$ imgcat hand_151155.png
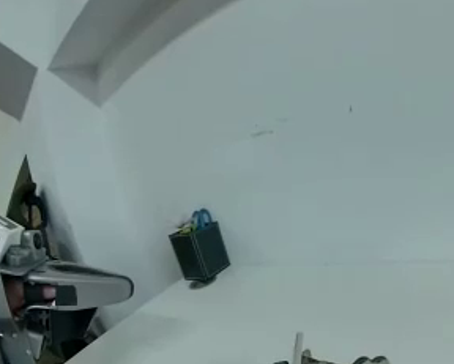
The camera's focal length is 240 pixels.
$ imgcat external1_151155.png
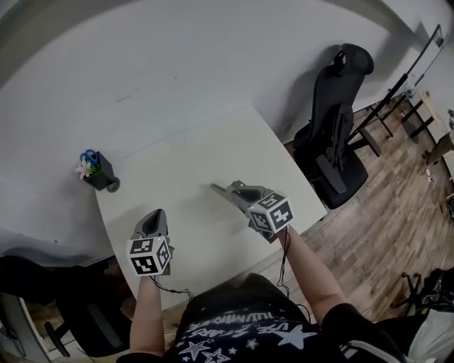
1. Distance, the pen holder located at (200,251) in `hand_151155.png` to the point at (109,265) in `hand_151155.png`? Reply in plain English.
0.466 m or so.
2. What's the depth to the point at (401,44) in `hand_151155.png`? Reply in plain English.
About 0.337 m.
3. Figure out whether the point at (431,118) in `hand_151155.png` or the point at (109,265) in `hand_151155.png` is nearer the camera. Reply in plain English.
the point at (431,118) in `hand_151155.png`
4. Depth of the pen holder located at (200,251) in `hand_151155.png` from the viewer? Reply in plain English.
Looks like 0.582 m.
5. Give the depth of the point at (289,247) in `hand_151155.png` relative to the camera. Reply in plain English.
Somewhere near 0.523 m.
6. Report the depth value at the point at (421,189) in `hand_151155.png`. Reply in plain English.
Looks like 0.340 m.
